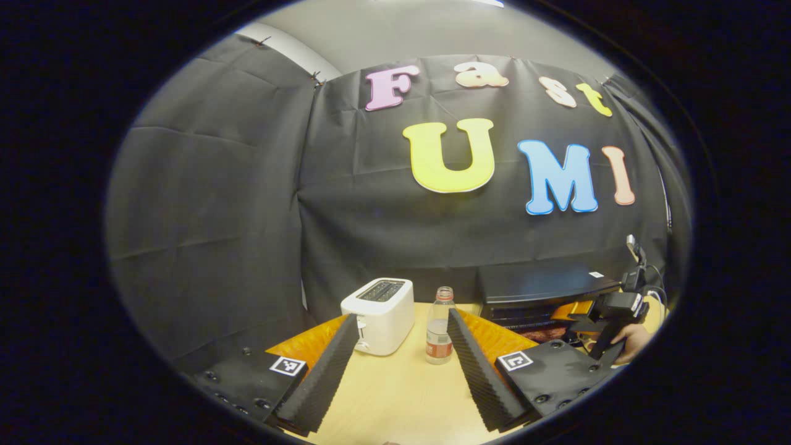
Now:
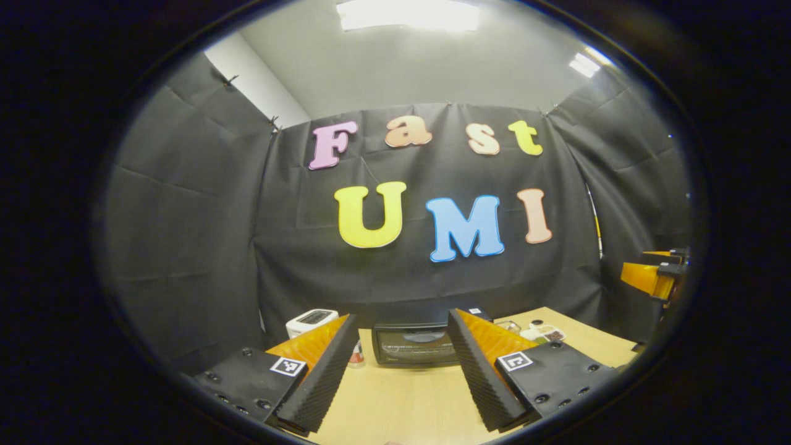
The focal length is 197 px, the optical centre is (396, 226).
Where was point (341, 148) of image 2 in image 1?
[403, 89]
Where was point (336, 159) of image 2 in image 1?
[399, 98]
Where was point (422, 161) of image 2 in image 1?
[503, 102]
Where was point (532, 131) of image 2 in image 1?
[598, 94]
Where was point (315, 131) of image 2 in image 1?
[368, 76]
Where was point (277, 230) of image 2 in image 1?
[328, 180]
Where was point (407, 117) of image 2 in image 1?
[474, 63]
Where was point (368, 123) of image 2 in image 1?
[430, 68]
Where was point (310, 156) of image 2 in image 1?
[366, 98]
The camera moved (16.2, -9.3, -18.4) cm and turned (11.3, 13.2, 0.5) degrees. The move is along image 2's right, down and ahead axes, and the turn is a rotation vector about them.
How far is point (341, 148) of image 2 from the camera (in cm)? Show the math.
In image 1: (403, 89)
Lens distortion: too large to triangulate
Estimated depth ≈ 102.9 cm
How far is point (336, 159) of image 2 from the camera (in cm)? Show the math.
In image 1: (399, 98)
Lens distortion: too large to triangulate
Estimated depth ≈ 101.7 cm
